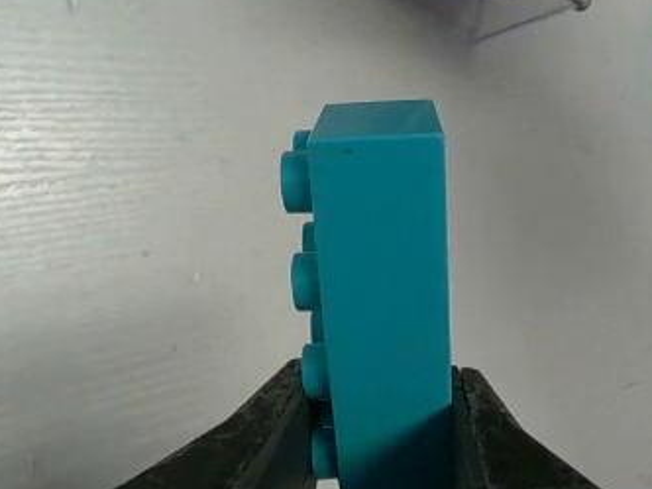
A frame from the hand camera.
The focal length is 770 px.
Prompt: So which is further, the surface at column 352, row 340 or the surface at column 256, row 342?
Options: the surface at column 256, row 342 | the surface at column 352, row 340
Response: the surface at column 256, row 342

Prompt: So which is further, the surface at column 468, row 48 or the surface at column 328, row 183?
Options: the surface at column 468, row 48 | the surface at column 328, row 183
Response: the surface at column 468, row 48

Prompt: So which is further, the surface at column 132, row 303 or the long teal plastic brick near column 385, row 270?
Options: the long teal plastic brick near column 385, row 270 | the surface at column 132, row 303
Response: the surface at column 132, row 303

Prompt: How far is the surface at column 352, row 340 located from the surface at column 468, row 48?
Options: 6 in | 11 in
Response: 11 in

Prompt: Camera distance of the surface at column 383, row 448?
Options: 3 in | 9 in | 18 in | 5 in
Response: 5 in

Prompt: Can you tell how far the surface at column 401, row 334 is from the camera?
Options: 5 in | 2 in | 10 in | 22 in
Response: 5 in

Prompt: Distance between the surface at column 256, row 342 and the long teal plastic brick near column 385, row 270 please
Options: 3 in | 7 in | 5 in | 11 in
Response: 7 in

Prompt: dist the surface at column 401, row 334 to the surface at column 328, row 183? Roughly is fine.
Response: 1 in

